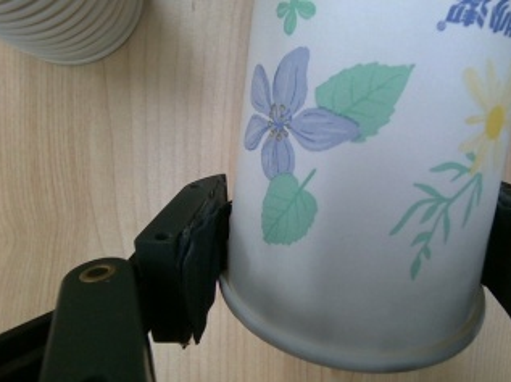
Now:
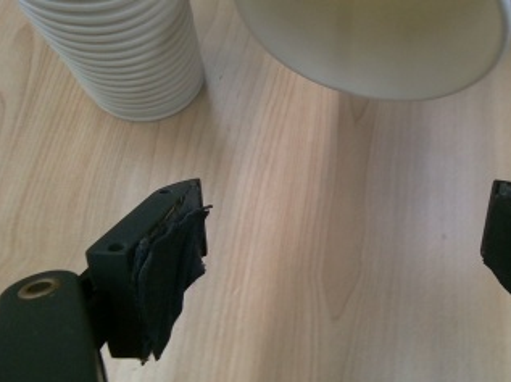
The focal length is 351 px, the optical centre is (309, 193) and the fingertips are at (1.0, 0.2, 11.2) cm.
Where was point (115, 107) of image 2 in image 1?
[44, 54]
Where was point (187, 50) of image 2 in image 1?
out of view
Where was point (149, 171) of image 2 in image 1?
[108, 128]
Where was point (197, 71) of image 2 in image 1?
out of view
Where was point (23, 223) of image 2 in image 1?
out of view
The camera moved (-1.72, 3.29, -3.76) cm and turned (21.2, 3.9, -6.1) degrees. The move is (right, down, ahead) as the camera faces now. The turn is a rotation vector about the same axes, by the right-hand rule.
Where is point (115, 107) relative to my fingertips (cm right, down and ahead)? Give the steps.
In image 1: (44, 54)
Lens distortion: small
Without the rotation = (44, 54) rotated by (-21.2, -3.9, 6.1) degrees = (39, 160)
Shift in x = 39 - 115 = -76 px
Pixels from centre = 39 - 309 = -270 px
Depth = (focal length · move right - pixels from centre · move ahead) / shift = (351 · (-1.72) - (-270) · (-3.76)) / (-76) = (-603.72 - 1015.2) / (-76) = -1618.92 / (-76) = 21.3 cm
Right of the camera ≈ -11.9 cm
Down from the camera ≈ -5.3 cm
Offset = (right, down, depth) - fingertips = (-11.9, -5.3, 21.3) - (1.0, 0.2, 11.2) = (-12.9, -5.5, 10.1) cm
Is that point where the fingertips would close? no
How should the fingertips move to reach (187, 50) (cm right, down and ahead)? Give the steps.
In image 1: out of view, so can't triangulate
Depth by eye ≈ 19.4 cm
Right of the camera = (x - centre x) · depth / focal length = (187 - 309) · 19.4 / 351 = -6.7 cm
Down from the camera = (y - centre y) · depth / focal length = (50 - 193) · 19.4 / 351 = -7.9 cm
Offset = (right, down, depth) - fingertips = (-6.7, -7.9, 19.4) - (1.0, 0.2, 11.2) = (-7.7, -8.1, 8.2) cm
Is that point where the fingertips would close? no
